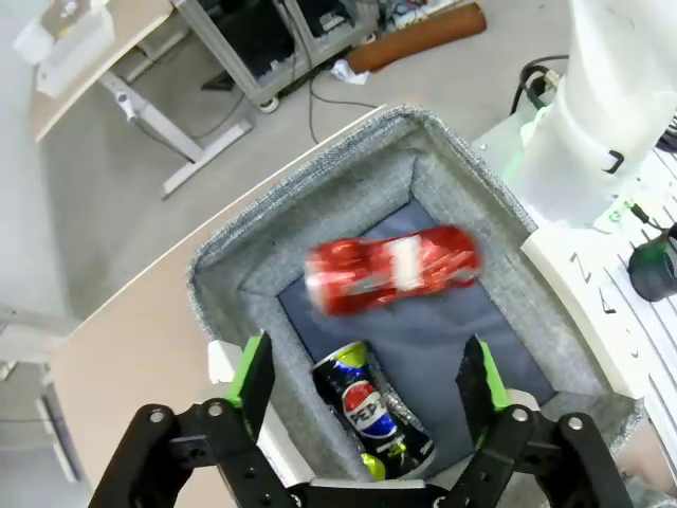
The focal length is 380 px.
[INFO] required jaw opening for the red can @ (395,270) (centimeters): 4.6
[INFO] the blue can @ (369,407)-the basket closer to camera: blue can
[INFO] the red can @ (395,270) z distance from camera (centimeters): 27.4
